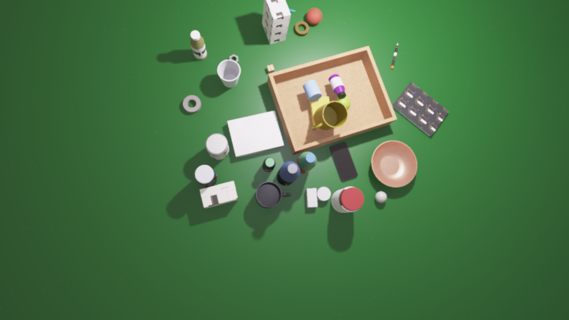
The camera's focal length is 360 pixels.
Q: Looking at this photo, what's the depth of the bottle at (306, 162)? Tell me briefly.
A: The bottle at (306, 162) sits about 1.20 m away.
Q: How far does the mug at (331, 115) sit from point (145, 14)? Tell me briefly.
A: ~0.80 m
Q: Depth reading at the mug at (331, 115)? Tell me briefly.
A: About 1.34 m.
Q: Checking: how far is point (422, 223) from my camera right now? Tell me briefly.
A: 1.36 m, roughly.
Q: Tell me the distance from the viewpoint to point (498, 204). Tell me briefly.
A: That's 1.40 m.
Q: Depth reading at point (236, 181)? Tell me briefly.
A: The depth is 1.31 m.
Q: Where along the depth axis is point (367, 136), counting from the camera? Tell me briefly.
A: Approximately 1.39 m.
